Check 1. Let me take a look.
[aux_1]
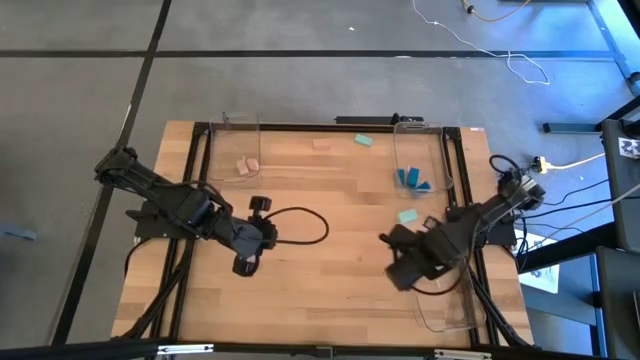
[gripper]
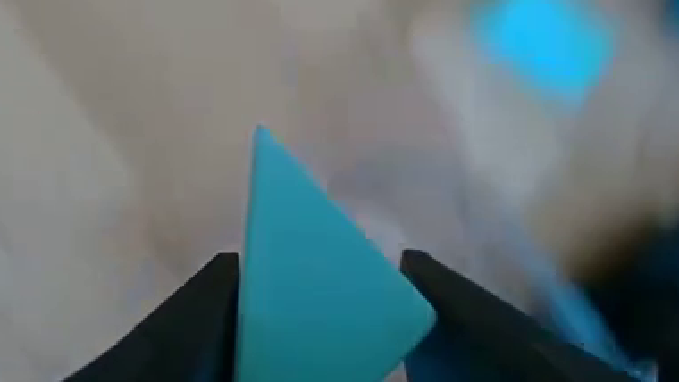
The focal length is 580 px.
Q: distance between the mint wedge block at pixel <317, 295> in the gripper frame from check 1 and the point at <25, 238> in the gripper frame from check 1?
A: 8.8 inches
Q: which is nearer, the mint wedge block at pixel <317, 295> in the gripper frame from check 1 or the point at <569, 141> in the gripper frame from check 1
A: the mint wedge block at pixel <317, 295> in the gripper frame from check 1
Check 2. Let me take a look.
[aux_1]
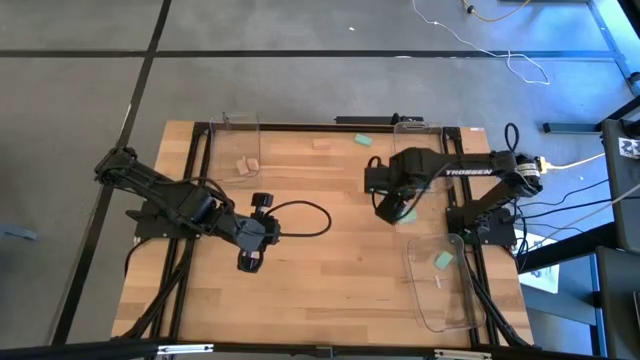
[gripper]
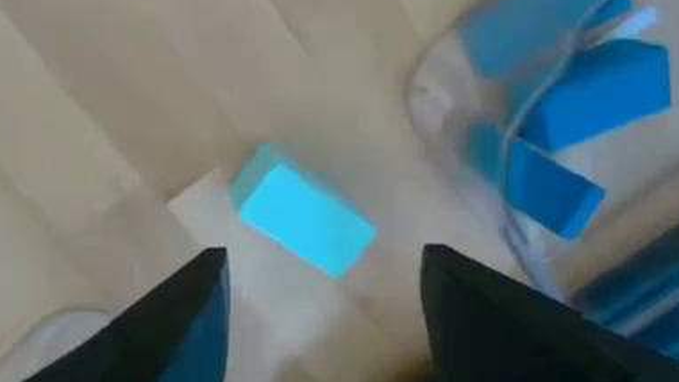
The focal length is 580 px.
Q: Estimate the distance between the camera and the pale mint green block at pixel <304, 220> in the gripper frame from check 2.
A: 10.0 inches
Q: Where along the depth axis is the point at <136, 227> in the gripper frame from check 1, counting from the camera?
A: 10.6 inches
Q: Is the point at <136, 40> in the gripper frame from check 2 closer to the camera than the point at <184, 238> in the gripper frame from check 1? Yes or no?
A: yes
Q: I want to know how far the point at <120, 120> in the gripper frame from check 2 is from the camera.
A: 9.5 inches
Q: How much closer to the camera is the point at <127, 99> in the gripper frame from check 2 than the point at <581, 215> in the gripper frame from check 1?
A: 3.9 inches
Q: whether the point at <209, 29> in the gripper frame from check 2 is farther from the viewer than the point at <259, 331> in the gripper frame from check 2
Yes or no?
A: no
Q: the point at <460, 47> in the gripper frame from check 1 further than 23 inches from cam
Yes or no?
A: no
